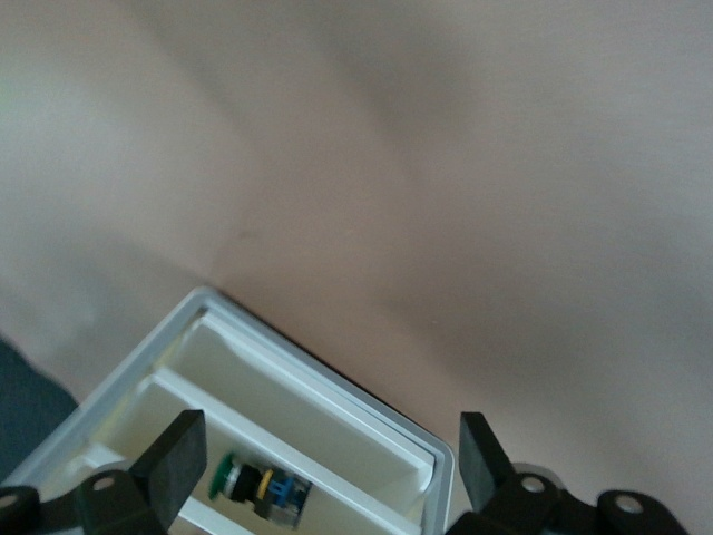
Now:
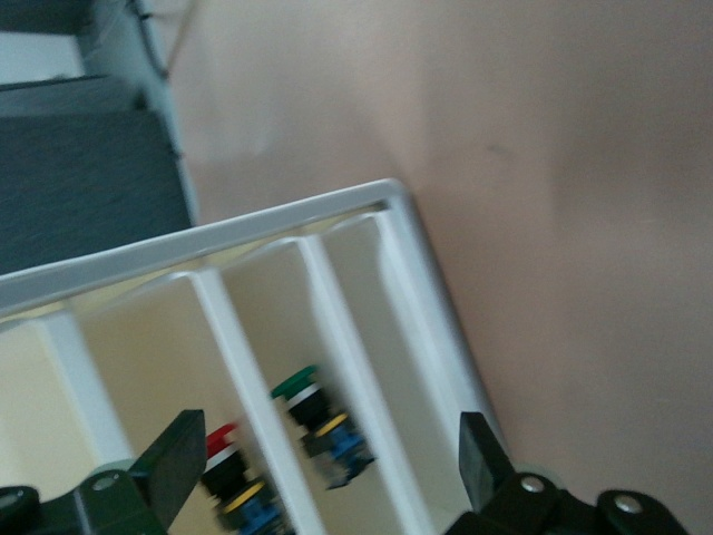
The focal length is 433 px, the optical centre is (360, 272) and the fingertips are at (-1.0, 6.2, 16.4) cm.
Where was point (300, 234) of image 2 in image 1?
[152, 373]
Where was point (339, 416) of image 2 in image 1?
[265, 473]
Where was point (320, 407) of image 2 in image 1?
[253, 476]
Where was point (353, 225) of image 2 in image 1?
[191, 338]
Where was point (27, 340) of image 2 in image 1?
out of view
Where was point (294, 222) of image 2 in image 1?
[148, 362]
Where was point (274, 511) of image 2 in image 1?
out of view
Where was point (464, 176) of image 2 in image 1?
[240, 260]
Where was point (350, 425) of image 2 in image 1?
[280, 472]
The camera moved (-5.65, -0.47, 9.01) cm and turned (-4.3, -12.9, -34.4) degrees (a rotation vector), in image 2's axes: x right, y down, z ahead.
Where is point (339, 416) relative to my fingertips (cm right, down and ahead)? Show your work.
Same point in image 1: (265, 473)
Lens distortion: small
With the camera's turn undone = (265, 473) rotated by (4.3, 12.9, 34.4) degrees = (279, 374)
Disparity in x = 279 - 339 = -60 px
Pixels from centre = 279 - 360 = -81 px
Depth = (focal length * move right - pixels from centre * move ahead) / disparity = (433 * (-5.65) - (-81) * 9.01) / (-60) = (-2446.45 - (-729.81)) / (-60) = -1716.64 / (-60) = 28.6 cm
Right of the camera = (x - centre x) * depth / focal length = (339 - 360) * 28.6 / 433 = -1.4 cm
Down from the camera = (y - centre y) * depth / focal length = (416 - 272) * 28.6 / 433 = 9.5 cm
From the fingertips = (right, down, depth) - fingertips = (-1.4, 9.5, 28.6) - (-1.0, 6.2, 16.4) = (-0.4, 3.3, 12.2) cm
If I closed now, would that point be between the fingertips? no
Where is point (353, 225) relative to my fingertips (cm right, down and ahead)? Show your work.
Same point in image 1: (191, 338)
Lens distortion: small
With the camera's turn undone = (191, 338) rotated by (4.3, 12.9, 34.4) degrees = (293, 231)
Disparity in x = 293 - 353 = -60 px
Pixels from centre = 293 - 360 = -67 px
Depth = (focal length * move right - pixels from centre * move ahead) / disparity = (433 * (-5.65) - (-67) * 9.01) / (-60) = (-2446.45 - (-603.67)) / (-60) = -1842.78 / (-60) = 30.7 cm
Right of the camera = (x - centre x) * depth / focal length = (353 - 360) * 30.7 / 433 = -0.5 cm
Down from the camera = (y - centre y) * depth / focal length = (225 - 272) * 30.7 / 433 = -3.3 cm
From the fingertips = (right, down, depth) - fingertips = (-0.5, -3.3, 30.7) - (-1.0, 6.2, 16.4) = (0.5, -9.5, 14.3) cm
If I closed now, would that point be between the fingertips? no
